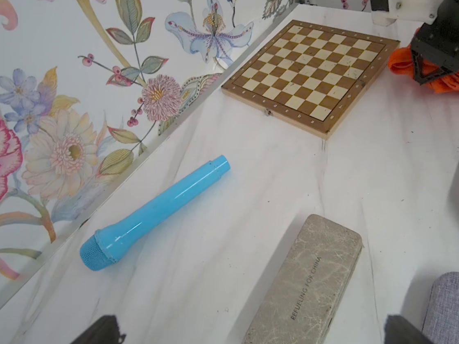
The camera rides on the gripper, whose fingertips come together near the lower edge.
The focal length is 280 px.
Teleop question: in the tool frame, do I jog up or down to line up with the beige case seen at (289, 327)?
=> It's down in the gripper's frame.
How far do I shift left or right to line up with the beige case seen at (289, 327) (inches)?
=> 1.5 inches right, approximately.
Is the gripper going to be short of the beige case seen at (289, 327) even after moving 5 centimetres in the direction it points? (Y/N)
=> Y.
